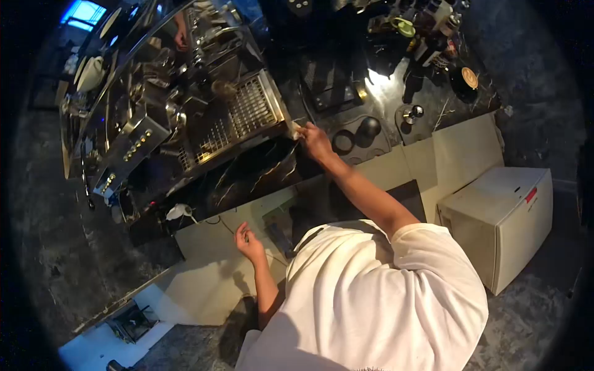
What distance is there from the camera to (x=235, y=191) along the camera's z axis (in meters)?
0.670

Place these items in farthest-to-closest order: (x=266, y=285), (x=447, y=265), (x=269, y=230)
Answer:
(x=269, y=230)
(x=266, y=285)
(x=447, y=265)

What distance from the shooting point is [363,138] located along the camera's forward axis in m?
0.569

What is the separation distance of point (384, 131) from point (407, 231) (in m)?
0.381

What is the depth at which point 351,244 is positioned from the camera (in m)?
0.379

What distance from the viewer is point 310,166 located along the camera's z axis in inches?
24.01

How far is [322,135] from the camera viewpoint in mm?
533

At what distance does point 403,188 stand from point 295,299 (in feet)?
4.965

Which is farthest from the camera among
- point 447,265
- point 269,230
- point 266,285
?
point 269,230

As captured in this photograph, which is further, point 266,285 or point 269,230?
point 269,230

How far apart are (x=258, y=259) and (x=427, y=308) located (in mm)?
446

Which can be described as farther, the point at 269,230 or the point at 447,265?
the point at 269,230

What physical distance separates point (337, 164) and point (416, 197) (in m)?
1.305

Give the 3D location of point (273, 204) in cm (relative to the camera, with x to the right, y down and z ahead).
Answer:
(-20.4, 16.3, 161.9)

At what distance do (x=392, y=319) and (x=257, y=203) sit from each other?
156.8cm

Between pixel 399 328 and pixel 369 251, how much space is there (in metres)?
0.225

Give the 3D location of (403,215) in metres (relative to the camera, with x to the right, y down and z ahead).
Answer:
(0.231, 0.065, 0.365)

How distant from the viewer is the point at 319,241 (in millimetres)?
473

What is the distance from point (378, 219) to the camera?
0.395 m

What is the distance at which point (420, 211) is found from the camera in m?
1.394

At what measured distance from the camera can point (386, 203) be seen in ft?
1.274

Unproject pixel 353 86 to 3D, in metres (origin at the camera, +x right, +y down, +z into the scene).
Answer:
(0.188, -0.334, 0.563)
